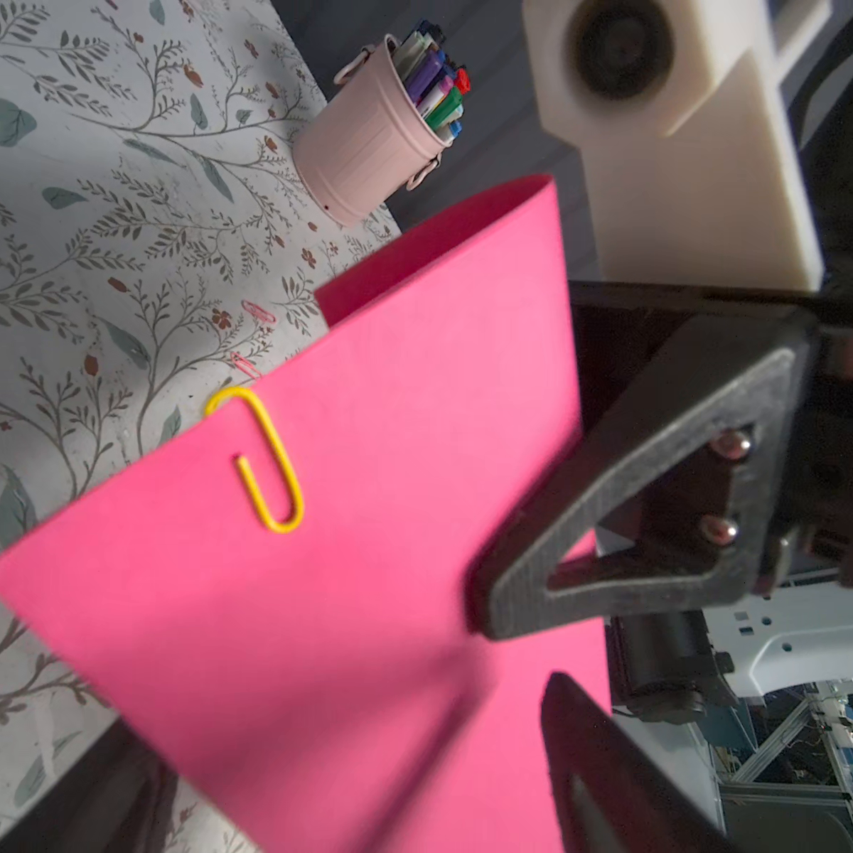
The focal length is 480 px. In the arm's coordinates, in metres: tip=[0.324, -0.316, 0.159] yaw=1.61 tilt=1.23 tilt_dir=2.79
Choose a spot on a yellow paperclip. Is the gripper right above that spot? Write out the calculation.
Yellow paperclip: pixel (296, 495)
Where the gripper would land: (359, 696)
Offset right in the image ≈ -0.041 m
Offset up in the image ≈ 0.018 m
Image right, in the arm's axes = (cos(yaw), sin(yaw)) = (cos(1.61), sin(1.61)) = (-0.039, 0.999)
Image up, in the arm's axes = (-sin(yaw), cos(yaw)) = (-0.999, -0.039)
Move = offset right * image right + offset up * image up = -0.041 * (-0.039, 0.999) + 0.018 * (-0.999, -0.039) = (-0.016, -0.042) m
New position = tip + move = (0.324, -0.316) + (-0.016, -0.042) = (0.308, -0.358) m
Distance to move = sqrt((-0.016)^2 + (-0.042)^2) = 0.045 m
Lined up (within 0.02 m)? 0.045 >= 0.02, so no
